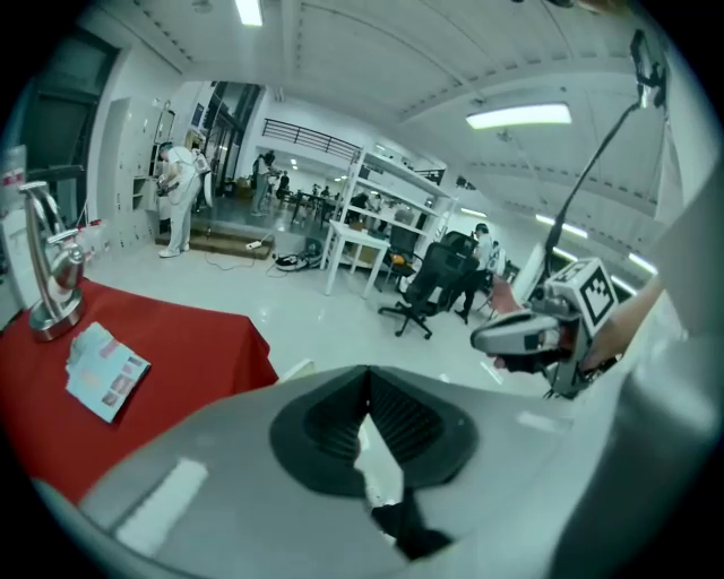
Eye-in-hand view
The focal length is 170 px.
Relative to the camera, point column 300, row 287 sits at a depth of 1.90 m.
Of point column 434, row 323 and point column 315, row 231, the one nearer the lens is point column 434, row 323.
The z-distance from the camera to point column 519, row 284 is 4.47 m.
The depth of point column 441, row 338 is 1.91 m.
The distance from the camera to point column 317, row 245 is 2.88 m.
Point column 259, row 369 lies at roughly 0.30 m from the camera.
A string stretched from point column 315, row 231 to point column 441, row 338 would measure 3.02 m.
